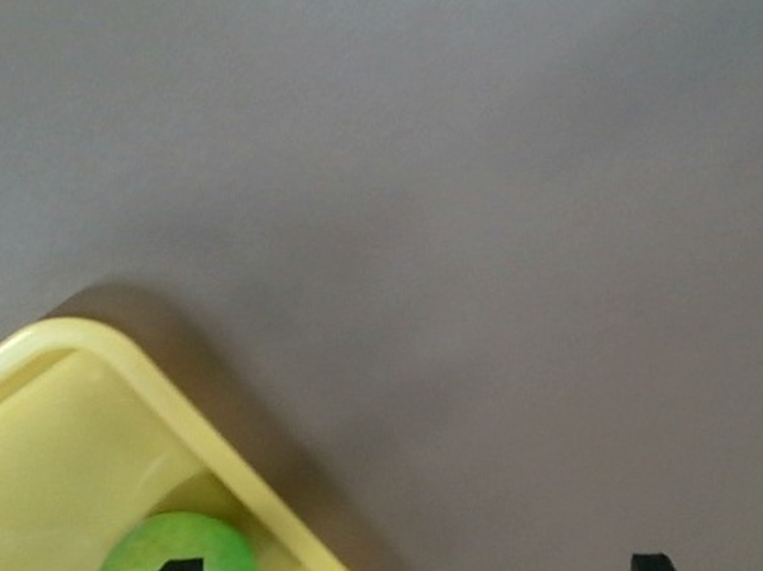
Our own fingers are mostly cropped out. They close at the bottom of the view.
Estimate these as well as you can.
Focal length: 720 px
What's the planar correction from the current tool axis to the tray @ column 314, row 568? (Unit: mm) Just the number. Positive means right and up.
[-67, -101]
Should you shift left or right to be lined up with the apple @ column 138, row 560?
left
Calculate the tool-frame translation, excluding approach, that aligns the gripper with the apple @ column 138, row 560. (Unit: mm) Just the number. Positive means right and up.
[-140, -77]
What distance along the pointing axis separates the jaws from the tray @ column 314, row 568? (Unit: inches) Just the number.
8.0
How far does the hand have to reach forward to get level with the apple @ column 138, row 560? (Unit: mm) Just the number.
162
